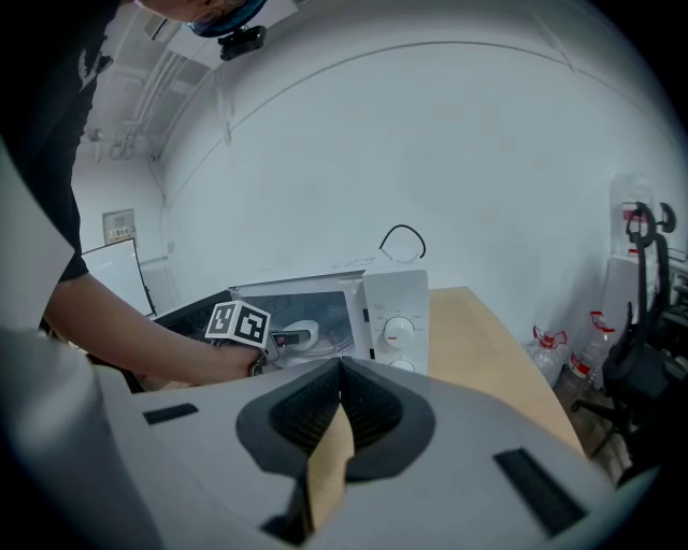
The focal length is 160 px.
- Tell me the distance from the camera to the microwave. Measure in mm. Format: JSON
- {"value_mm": 195}
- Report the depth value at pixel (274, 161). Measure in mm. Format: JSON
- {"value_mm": 780}
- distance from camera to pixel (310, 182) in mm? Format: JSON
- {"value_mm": 752}
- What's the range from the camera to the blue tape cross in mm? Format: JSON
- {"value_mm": null}
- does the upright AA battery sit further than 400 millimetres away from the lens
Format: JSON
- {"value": null}
